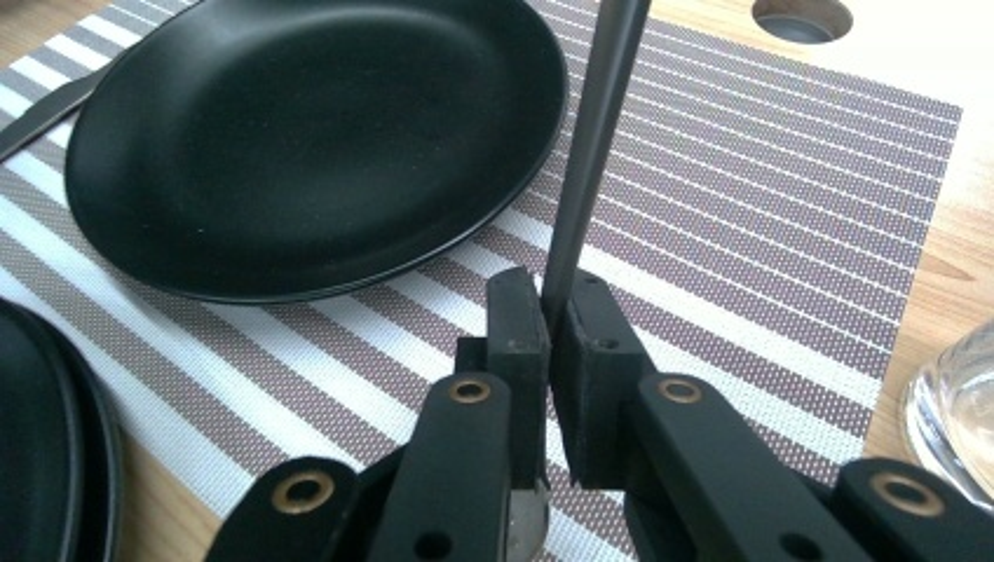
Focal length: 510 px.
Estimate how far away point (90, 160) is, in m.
0.21
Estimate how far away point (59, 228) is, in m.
0.23
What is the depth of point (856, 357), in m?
0.17
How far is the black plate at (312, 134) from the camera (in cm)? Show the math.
Actual size ≈ 19.7 cm
Opposite edges: (69, 151), (547, 151)
Size in pixels = 547 - 69 = 478 px
Distance = focal length * actual size / size in pixels = 510 * 19.7 / 478 = 21.0 cm
